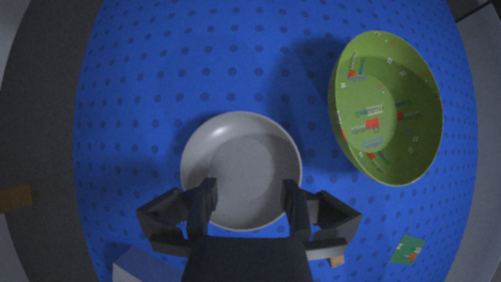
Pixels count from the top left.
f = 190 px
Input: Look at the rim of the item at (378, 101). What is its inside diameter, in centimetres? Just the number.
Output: 16.2
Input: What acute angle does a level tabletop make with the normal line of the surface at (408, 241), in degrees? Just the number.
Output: 90
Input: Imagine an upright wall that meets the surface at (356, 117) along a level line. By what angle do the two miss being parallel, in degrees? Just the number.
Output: 90
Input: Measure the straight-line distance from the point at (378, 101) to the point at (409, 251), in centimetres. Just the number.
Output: 27.3
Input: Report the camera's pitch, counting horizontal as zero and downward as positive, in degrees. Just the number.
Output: 90
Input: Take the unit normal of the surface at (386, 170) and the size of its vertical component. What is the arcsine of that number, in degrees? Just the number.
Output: 27
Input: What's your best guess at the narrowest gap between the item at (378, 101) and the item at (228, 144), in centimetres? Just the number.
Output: 3.9
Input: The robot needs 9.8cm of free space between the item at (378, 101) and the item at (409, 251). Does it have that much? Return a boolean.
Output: true
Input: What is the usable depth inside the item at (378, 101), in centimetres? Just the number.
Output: 6.4
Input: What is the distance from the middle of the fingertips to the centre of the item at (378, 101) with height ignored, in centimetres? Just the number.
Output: 17.0
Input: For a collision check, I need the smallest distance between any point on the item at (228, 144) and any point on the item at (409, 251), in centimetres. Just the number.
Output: 22.8
